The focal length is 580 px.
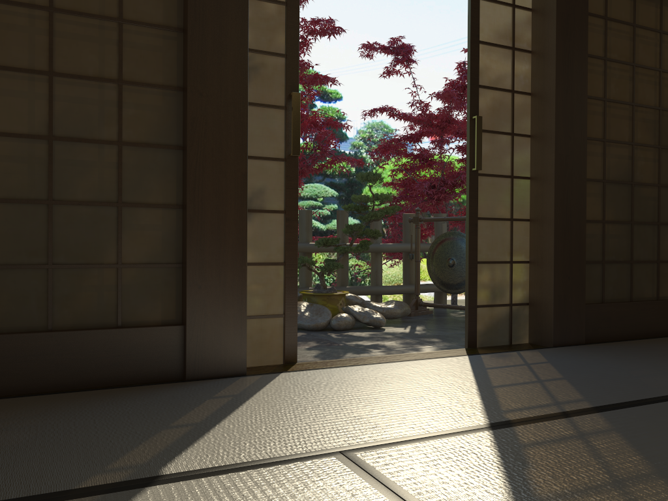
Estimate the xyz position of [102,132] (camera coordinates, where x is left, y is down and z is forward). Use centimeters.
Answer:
(93, -48, 233)

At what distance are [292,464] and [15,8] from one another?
1975 millimetres

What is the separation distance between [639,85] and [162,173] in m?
3.04

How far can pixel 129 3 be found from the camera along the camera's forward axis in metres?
2.37

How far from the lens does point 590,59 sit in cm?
350

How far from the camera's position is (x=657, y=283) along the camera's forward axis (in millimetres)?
3784

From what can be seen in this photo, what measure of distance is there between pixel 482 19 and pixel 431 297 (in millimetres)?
7012

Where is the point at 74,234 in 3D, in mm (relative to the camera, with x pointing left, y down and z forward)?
(1029, -63, 2295)

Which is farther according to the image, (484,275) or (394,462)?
(484,275)

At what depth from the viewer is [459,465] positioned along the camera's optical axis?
1476 millimetres

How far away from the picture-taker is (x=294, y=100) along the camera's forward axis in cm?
274

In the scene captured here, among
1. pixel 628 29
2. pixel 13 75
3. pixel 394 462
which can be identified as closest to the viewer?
pixel 394 462

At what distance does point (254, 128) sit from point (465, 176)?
15.4ft

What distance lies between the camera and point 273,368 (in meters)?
2.66

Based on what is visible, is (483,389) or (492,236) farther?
(492,236)

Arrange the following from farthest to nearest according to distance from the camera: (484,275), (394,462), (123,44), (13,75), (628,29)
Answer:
(628,29) > (484,275) > (123,44) > (13,75) > (394,462)

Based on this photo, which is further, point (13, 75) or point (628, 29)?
point (628, 29)

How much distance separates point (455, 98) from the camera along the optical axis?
6.65 metres

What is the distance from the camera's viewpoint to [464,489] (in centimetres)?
133

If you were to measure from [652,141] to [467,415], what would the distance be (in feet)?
9.02

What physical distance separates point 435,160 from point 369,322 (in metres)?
3.34

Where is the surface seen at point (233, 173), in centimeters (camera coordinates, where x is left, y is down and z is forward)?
(43, -33, 247)

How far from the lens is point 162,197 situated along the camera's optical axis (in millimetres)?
2436
